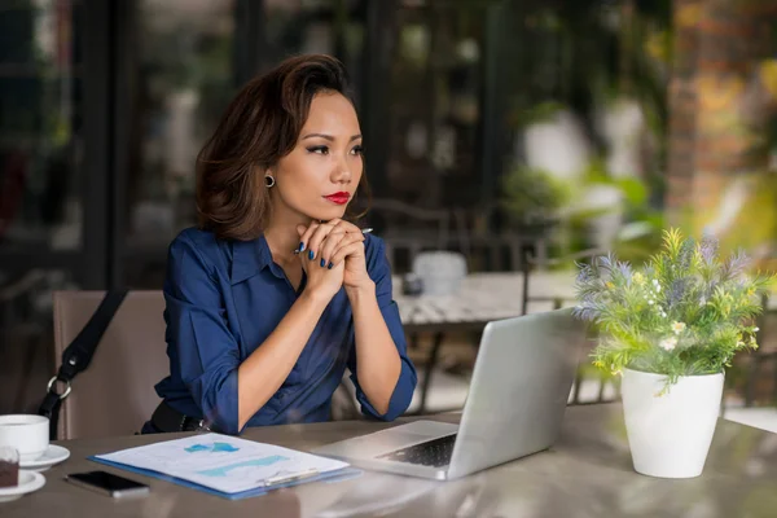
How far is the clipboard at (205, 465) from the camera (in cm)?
344.8
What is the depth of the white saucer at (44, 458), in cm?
345.4
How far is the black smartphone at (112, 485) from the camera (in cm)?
335.6
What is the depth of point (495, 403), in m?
3.51
